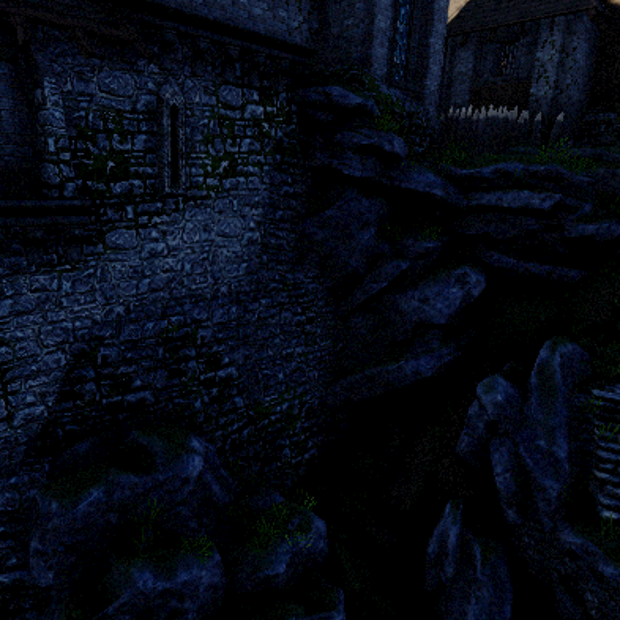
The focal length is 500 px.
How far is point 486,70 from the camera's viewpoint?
1051 inches

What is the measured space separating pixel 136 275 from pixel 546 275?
14.8 m

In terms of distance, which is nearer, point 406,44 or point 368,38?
point 368,38

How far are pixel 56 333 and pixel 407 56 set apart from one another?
53.9ft

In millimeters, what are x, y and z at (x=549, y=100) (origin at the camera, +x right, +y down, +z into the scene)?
(10659, -9527, 25031)

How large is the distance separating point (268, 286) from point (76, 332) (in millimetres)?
6422

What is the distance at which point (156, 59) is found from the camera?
11846 millimetres

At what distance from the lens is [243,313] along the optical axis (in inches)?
605

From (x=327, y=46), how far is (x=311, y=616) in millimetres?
15660

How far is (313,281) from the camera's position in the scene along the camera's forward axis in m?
17.4

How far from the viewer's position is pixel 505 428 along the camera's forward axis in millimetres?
15465

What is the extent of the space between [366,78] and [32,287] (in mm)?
12767

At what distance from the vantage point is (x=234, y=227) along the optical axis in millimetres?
14796

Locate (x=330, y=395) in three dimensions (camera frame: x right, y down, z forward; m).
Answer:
(0.61, 3.11, 18.51)

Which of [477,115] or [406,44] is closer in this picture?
[406,44]

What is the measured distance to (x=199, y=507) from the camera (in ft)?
41.1

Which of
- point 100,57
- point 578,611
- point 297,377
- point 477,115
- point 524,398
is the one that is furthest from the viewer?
point 477,115

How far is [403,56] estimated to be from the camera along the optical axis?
1977cm

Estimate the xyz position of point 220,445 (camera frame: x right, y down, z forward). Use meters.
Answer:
(-2.74, 4.04, 14.65)

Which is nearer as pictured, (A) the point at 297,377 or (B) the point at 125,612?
(B) the point at 125,612

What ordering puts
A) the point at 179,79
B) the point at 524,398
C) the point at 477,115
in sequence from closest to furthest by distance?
the point at 179,79 → the point at 524,398 → the point at 477,115

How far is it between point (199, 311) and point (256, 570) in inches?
271

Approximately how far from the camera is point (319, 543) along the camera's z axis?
14117 mm
